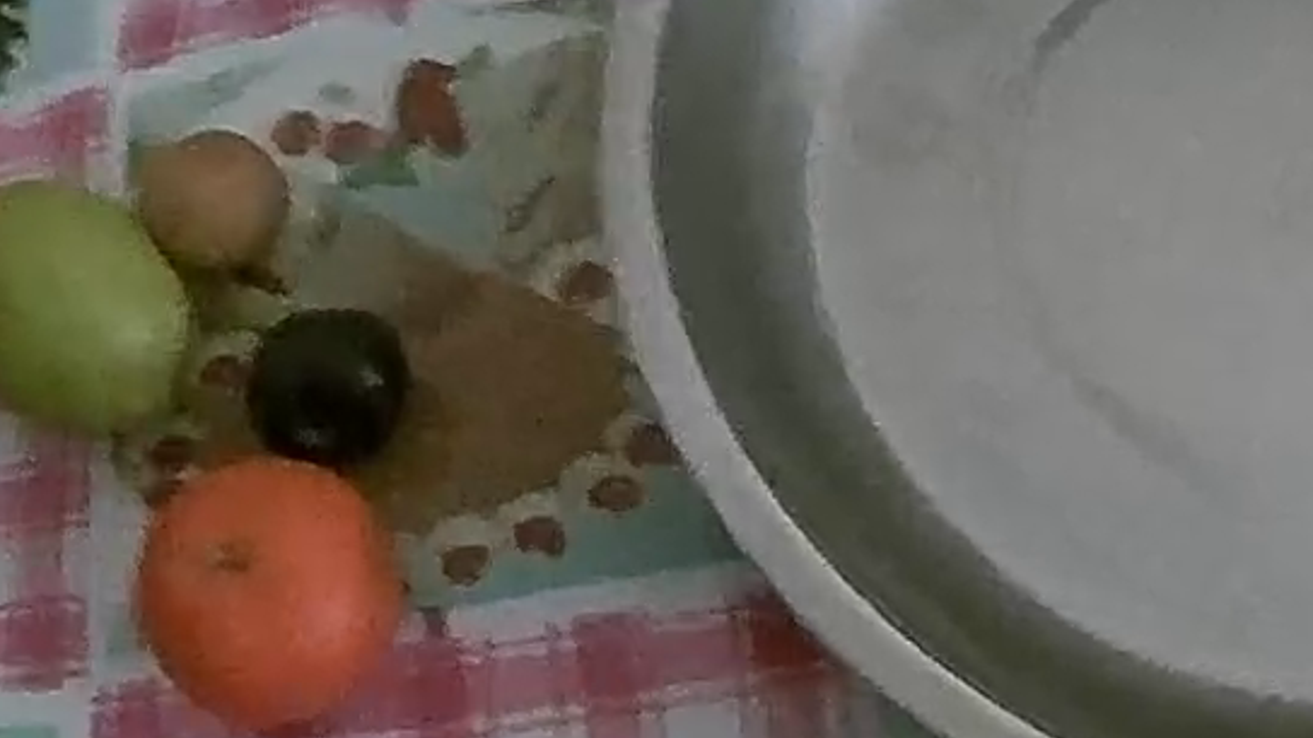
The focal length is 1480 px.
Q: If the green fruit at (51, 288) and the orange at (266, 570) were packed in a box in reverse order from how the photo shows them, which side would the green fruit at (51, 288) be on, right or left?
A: Right
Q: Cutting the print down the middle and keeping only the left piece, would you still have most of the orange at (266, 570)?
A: Yes
